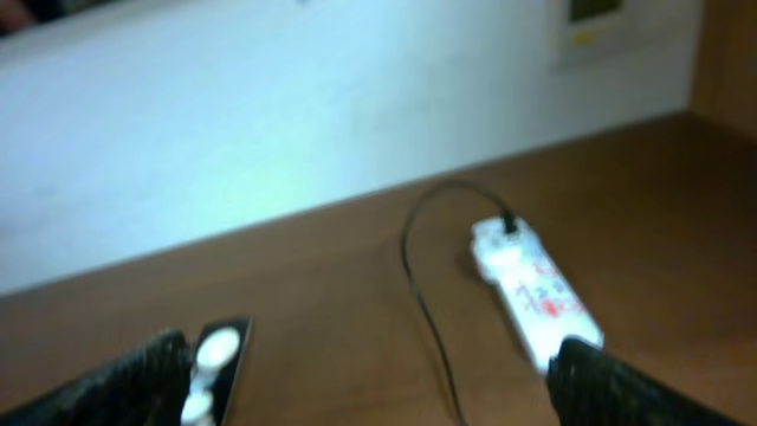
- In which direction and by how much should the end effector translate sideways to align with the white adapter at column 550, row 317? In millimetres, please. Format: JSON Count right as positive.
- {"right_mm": 167}
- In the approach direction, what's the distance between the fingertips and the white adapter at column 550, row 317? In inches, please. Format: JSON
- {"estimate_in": 8.7}
